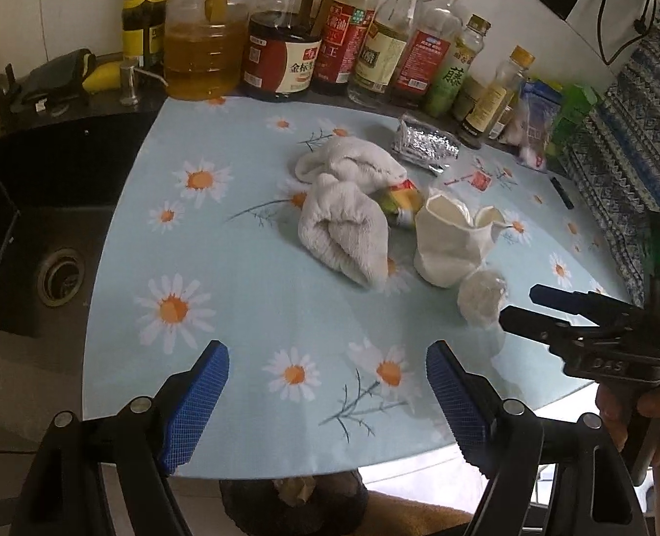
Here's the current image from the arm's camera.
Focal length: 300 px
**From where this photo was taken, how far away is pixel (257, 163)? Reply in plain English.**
In this image, the depth of pixel (257, 163) is roughly 29.6 centimeters.

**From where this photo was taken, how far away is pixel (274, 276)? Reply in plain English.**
In this image, the depth of pixel (274, 276) is roughly 24.0 centimeters.

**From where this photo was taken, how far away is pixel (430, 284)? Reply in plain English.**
In this image, the depth of pixel (430, 284) is roughly 27.7 centimeters.

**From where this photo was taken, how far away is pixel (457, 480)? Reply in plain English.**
In this image, the depth of pixel (457, 480) is roughly 94.4 centimeters.

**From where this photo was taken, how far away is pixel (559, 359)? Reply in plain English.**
In this image, the depth of pixel (559, 359) is roughly 27.6 centimeters.

